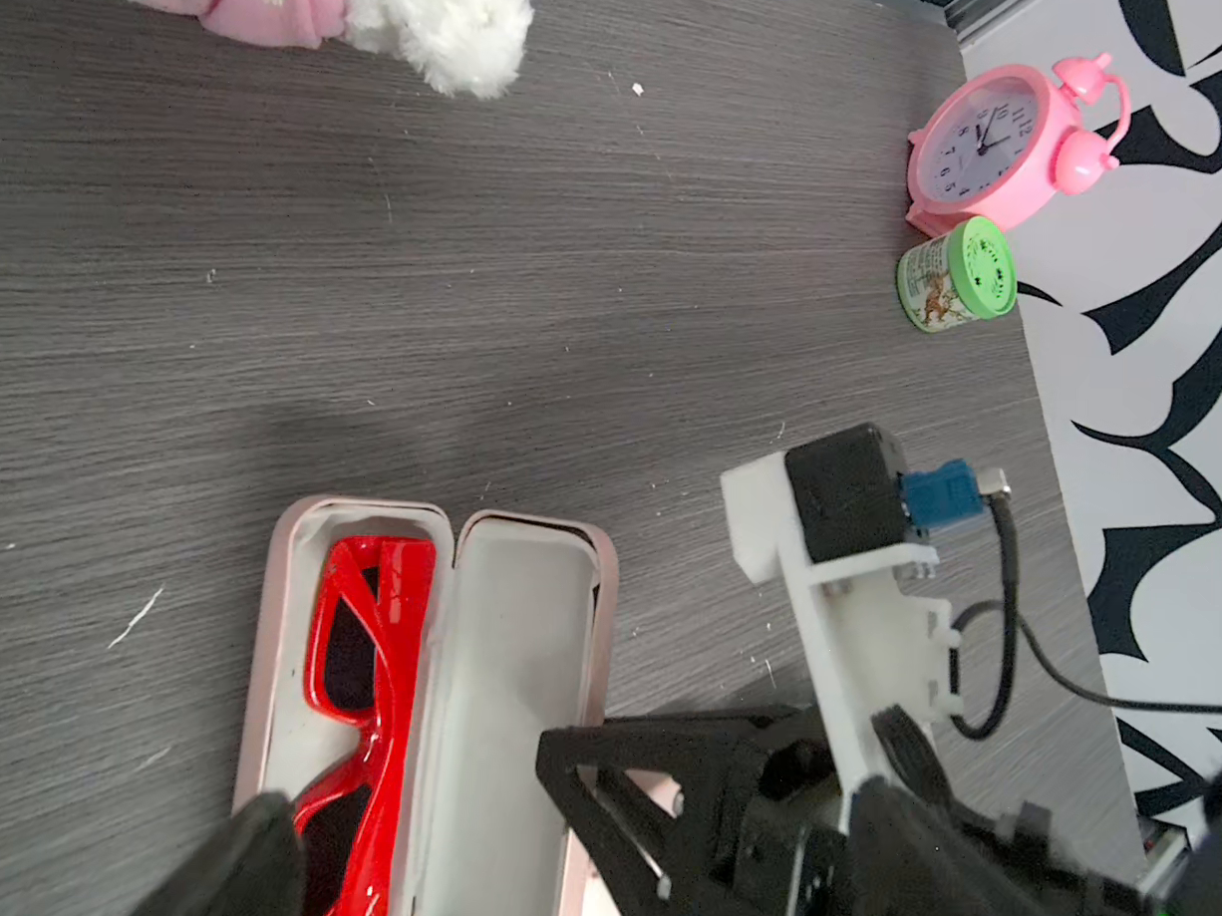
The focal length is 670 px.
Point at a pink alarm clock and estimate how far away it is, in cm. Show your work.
Position in the image: (1004, 145)
Edge pixels: (1006, 66), (1025, 219)
Apparent size = sqrt((1025 - 1006)**2 + (219 - 66)**2) = 154 px
Actual size ~ 10.8 cm
Depth = focal length * actual size / apparent size = 670 * 10.8 / 154 = 47.0 cm
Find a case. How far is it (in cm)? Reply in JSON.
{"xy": [485, 660], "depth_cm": 24.7}
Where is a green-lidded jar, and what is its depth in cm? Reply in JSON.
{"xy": [958, 269], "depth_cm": 46.8}
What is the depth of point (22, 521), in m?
0.224
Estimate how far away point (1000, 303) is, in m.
0.481
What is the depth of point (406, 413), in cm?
29.8
